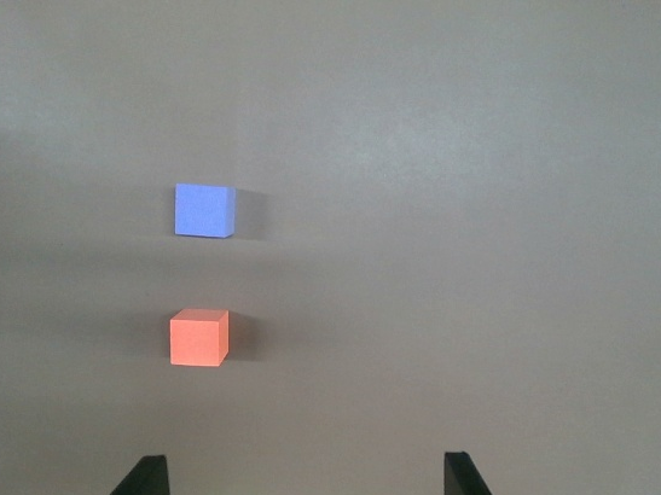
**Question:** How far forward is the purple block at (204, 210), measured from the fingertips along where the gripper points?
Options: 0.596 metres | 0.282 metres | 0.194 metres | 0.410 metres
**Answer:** 0.410 metres

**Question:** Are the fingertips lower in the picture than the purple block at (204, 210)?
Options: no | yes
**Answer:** yes

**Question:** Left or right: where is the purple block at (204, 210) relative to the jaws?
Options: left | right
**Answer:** left

